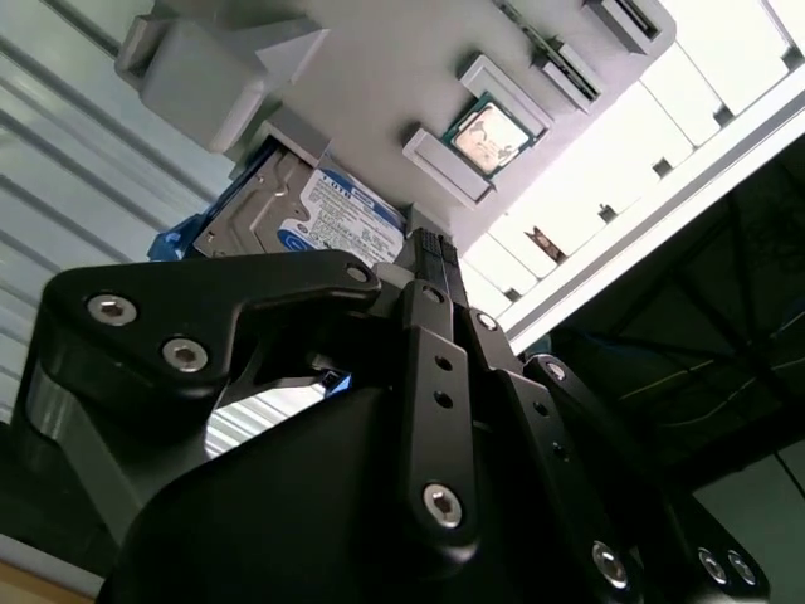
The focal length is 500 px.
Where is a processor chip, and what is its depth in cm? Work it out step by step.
Position in the image: (491, 139)
Opposite edges: (467, 117), (512, 159)
Size in the image = √((512 - 467)² + (159 - 117)²) = 62 px
Real size ≈ 3.5 cm
Distance from the camera = focal length · real size / size in the image = 500 · 3.5 / 62 = 28.2 cm
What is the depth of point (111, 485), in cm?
6.8
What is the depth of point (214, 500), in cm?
5.9
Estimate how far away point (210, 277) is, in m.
0.090
